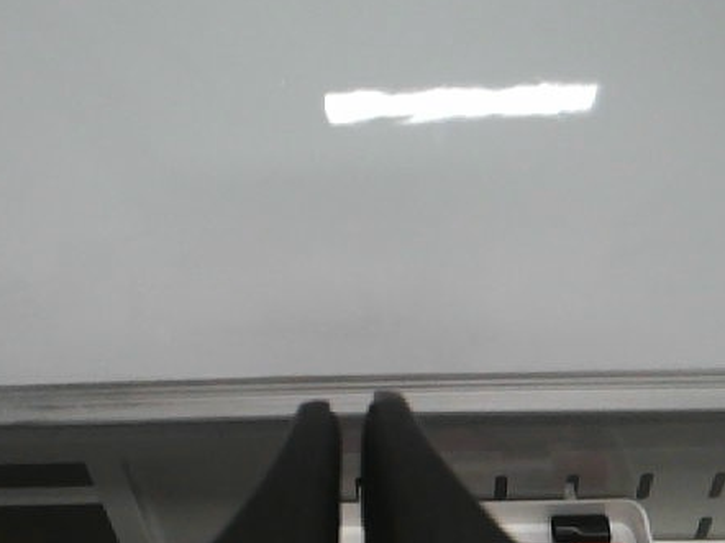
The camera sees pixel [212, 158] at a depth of 351 mm.
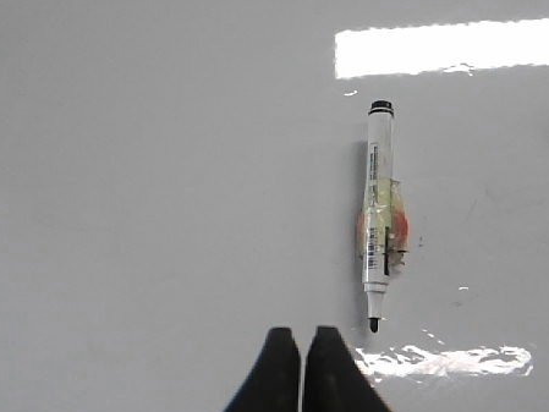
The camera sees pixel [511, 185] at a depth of 367 mm.
